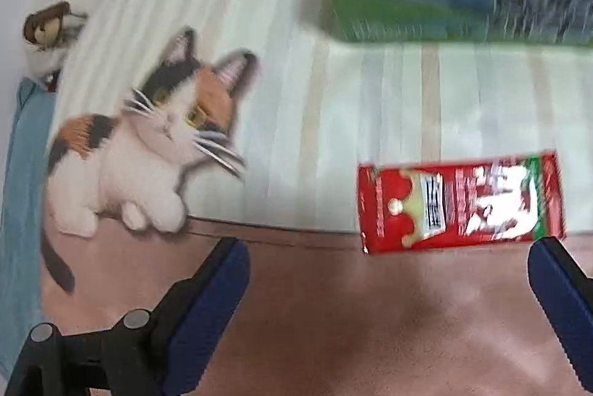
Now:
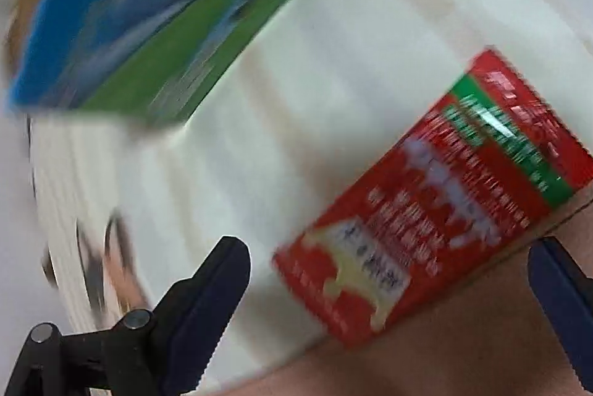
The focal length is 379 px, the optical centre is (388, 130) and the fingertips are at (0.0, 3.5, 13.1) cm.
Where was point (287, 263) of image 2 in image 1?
[378, 176]
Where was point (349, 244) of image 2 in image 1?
[427, 188]
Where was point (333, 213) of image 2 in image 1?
[432, 168]
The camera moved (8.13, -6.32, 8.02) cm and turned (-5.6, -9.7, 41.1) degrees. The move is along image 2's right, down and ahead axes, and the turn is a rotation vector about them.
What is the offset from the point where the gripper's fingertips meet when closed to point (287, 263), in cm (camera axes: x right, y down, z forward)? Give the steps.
In image 1: (378, 176)
Lens distortion: small
Without the rotation = (378, 176) rotated by (5.6, 9.7, -41.1) degrees = (457, 115)
Parallax in x = 457 - 287 = 170 px
Pixels from centre = 457 - 388 = 69 px
Depth = (focal length · move right - pixels from centre · move ahead) / parallax = (379 · 8.13 - 69 · 8.02) / 170 = (3081.27 - 553.38) / 170 = 2527.89 / 170 = 14.9 cm
Right of the camera ≈ -4.2 cm
Down from the camera ≈ 5.6 cm
Offset = (right, down, depth) - fingertips = (-4.2, 5.6, 14.9) - (0.0, 3.5, 13.1) = (-4.2, 2.1, 1.8) cm
Between the fingers? no
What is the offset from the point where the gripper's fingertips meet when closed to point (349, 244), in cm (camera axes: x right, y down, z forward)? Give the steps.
In image 1: (427, 188)
Lens distortion: small
Without the rotation = (427, 188) rotated by (5.6, 9.7, -41.1) degrees = (505, 91)
Parallax in x = 505 - 349 = 156 px
Pixels from centre = 505 - 388 = 117 px
Depth = (focal length · move right - pixels from centre · move ahead) / parallax = (379 · 8.13 - 117 · 8.02) / 156 = (3081.27 - 938.34) / 156 = 2142.93 / 156 = 13.7 cm
Right of the camera ≈ -1.4 cm
Down from the camera ≈ 4.3 cm
Offset = (right, down, depth) - fingertips = (-1.4, 4.3, 13.7) - (0.0, 3.5, 13.1) = (-1.4, 0.8, 0.6) cm
Between the fingers? yes
